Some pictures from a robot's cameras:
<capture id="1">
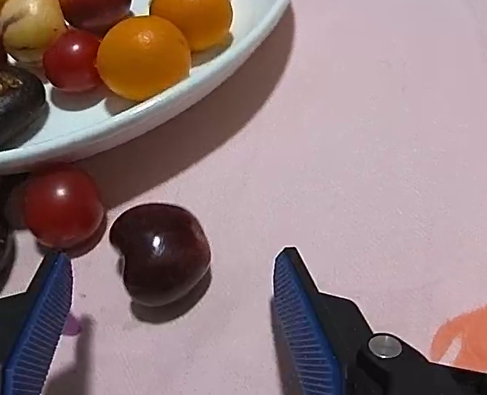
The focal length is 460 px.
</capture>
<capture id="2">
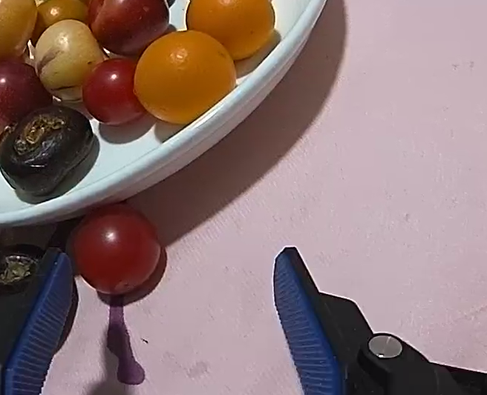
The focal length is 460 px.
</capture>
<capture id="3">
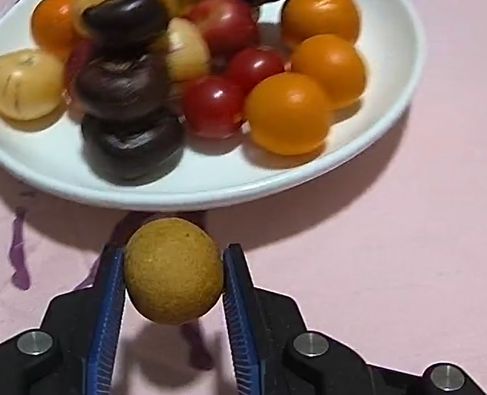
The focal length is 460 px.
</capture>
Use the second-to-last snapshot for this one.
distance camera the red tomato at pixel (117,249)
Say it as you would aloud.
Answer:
fourteen centimetres
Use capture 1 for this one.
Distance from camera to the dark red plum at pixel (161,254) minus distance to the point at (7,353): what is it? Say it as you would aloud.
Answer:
five centimetres
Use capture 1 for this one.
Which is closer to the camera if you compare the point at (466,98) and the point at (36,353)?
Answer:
the point at (36,353)
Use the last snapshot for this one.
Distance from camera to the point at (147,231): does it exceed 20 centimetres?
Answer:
no
